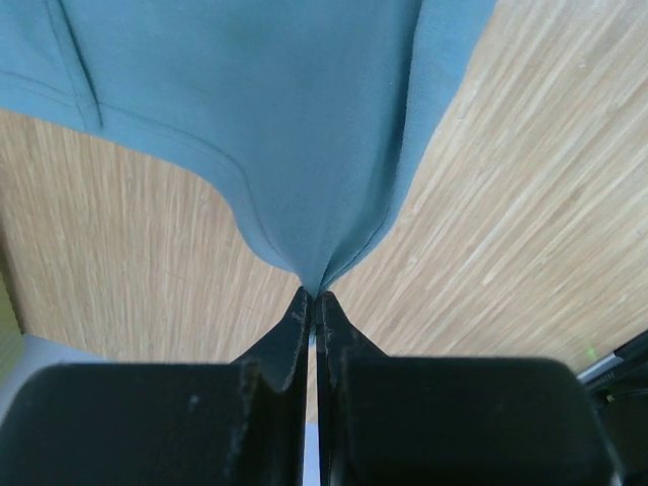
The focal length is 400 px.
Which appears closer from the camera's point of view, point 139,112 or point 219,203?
point 139,112

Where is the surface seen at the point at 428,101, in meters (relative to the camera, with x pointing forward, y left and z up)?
(0.187, -0.049, 0.068)

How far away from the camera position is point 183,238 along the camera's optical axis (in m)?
0.283

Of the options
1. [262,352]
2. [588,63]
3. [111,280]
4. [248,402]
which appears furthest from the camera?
[111,280]

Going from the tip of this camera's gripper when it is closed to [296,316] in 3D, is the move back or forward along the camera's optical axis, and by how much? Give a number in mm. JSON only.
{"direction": "back", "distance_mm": 38}

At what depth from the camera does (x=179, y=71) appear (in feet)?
0.664

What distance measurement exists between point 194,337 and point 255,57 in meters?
0.265

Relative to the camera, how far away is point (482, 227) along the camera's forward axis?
23.5 cm

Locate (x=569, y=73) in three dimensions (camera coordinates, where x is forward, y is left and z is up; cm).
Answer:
(17.3, -10.8, 7.6)

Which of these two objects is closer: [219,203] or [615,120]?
[615,120]

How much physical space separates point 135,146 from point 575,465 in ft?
0.846

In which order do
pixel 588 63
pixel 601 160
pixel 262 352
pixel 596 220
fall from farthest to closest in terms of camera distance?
pixel 596 220, pixel 601 160, pixel 588 63, pixel 262 352

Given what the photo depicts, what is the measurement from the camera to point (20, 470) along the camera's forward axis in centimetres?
2.8

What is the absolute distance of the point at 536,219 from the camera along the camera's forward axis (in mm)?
225

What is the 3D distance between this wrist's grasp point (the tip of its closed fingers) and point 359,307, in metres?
0.157

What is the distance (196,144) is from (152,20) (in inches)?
2.55

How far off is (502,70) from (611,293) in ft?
0.551

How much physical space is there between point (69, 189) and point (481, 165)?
0.870ft

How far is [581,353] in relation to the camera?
11.63 inches

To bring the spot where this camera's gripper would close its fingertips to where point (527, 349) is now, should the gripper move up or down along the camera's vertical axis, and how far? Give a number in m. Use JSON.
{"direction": "down", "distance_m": 0.062}

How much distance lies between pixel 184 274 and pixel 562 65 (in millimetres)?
274

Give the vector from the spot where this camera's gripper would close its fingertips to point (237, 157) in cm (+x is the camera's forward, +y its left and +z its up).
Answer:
(8.1, 4.7, 6.9)

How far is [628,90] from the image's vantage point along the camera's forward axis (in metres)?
0.174

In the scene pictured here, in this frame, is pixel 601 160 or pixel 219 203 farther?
pixel 219 203

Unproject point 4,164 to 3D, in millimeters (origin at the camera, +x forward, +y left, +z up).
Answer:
(264, 215, 54)

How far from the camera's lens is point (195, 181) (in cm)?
24.8

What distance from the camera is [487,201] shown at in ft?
0.731
